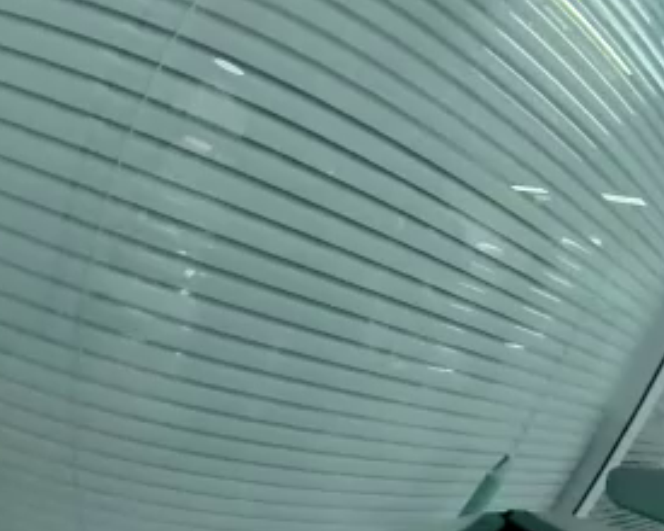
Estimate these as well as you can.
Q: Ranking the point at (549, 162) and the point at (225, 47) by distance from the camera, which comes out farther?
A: the point at (549, 162)
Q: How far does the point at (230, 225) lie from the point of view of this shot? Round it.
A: 11 inches
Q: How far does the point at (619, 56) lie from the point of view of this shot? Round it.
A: 11 inches
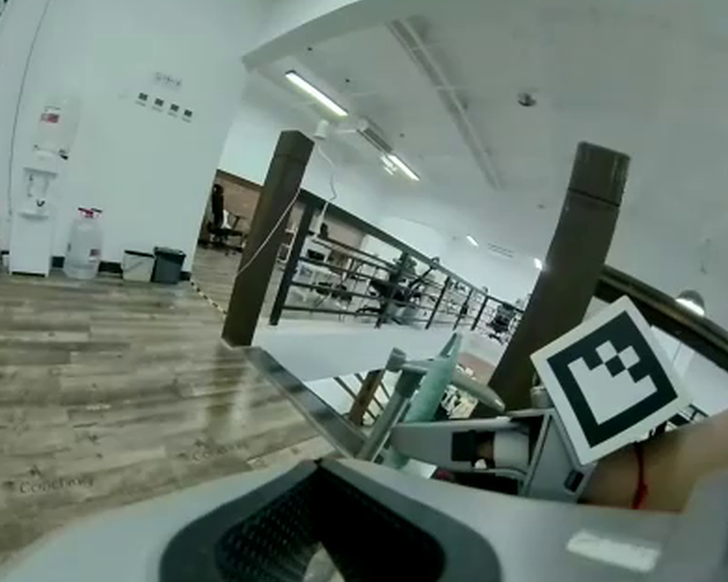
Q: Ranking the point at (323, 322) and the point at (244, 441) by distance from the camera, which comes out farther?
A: the point at (323, 322)
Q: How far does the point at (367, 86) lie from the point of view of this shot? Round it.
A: 158 inches
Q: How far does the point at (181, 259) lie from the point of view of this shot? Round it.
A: 84 inches
